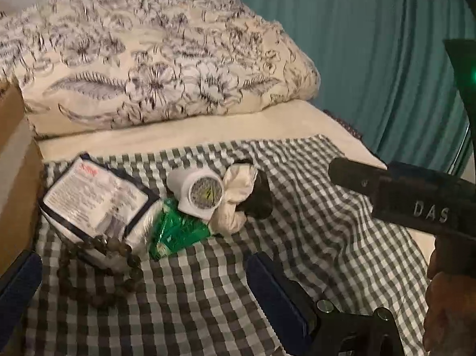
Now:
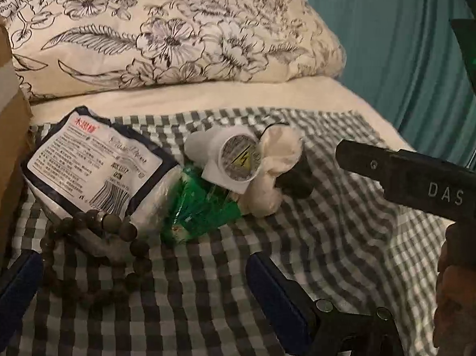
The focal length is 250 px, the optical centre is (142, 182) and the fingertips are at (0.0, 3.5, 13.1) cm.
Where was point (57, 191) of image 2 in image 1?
[69, 221]
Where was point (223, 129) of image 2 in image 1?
[194, 171]
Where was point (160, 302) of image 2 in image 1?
[150, 300]
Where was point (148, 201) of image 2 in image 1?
[138, 227]
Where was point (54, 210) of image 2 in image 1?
[68, 236]
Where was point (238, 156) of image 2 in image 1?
[204, 192]
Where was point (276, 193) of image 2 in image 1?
[239, 216]
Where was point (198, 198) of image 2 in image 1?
[176, 223]
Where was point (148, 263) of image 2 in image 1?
[141, 272]
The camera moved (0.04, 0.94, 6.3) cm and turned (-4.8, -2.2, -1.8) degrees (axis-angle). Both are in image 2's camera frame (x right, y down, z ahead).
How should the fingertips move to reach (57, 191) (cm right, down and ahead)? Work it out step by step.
Same point in image 1: (69, 221)
Lens distortion: small
Without the rotation = (69, 221) rotated by (4.8, 2.2, 1.8) degrees = (79, 197)
Parallax in x = 79 − 57 = 22 px
Pixels from centre = 79 − 142 = -63 px
Depth = (focal length × move right − pixels from centre × move ahead) / parallax = (250 × 0.04 − (-63) × 6.3) / 22 = (10 − (-396.9)) / 22 = 406.9 / 22 = 18.5 cm
Right of the camera ≈ -6.6 cm
Down from the camera ≈ 0.7 cm
From the fingertips = (right, down, depth) − fingertips = (-6.6, 0.7, 18.5) − (0.0, 3.5, 13.1) = (-6.6, -2.8, 5.4) cm
If I closed now, would that point be between the fingertips? no
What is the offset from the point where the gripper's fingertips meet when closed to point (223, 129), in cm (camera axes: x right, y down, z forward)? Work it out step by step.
Same point in image 1: (194, 171)
Lens distortion: too large to triangulate
Estimated depth ≈ 16.2 cm
Right of the camera ≈ 5.5 cm
Down from the camera ≈ -3.6 cm
From the fingertips = (right, down, depth) − fingertips = (5.5, -3.6, 16.2) − (0.0, 3.5, 13.1) = (5.5, -7.1, 3.1) cm
If I closed now, would that point be between the fingertips? no
